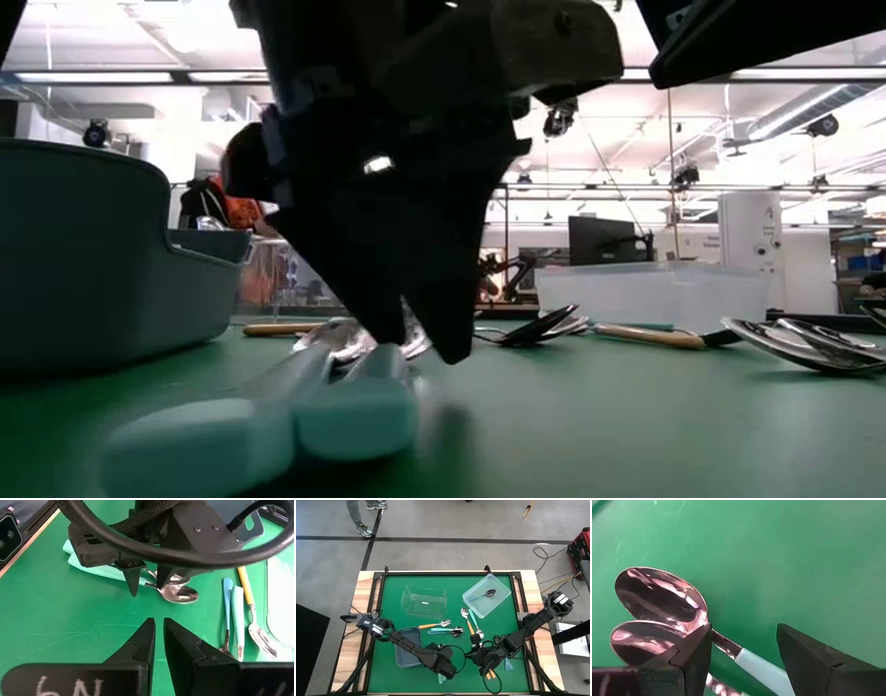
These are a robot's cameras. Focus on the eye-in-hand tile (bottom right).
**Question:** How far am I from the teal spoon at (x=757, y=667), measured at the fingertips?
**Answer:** 2.5 centimeters

